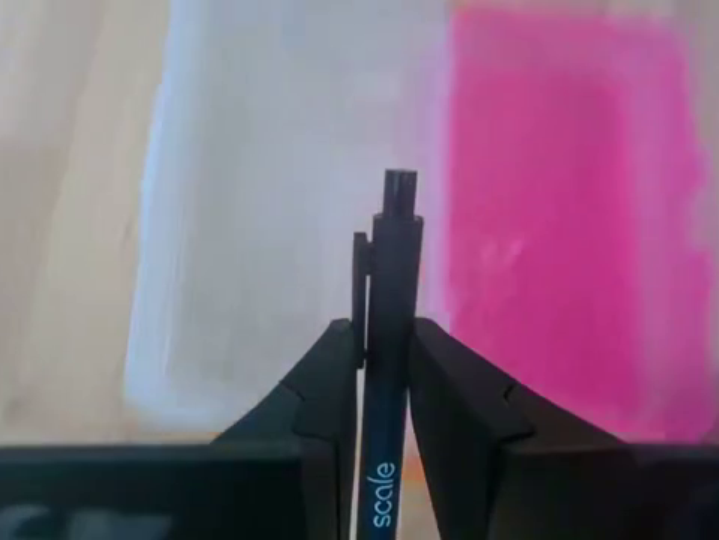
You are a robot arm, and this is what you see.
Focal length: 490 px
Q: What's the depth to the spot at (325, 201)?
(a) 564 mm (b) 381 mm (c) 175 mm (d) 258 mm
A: (d)
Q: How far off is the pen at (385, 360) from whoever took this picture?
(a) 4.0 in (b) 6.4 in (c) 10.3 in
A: (a)
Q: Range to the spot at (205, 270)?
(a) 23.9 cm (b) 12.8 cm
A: (a)
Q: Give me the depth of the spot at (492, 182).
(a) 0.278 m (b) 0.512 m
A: (a)
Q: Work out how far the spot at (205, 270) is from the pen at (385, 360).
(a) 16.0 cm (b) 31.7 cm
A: (a)
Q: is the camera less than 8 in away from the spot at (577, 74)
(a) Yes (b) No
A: (b)
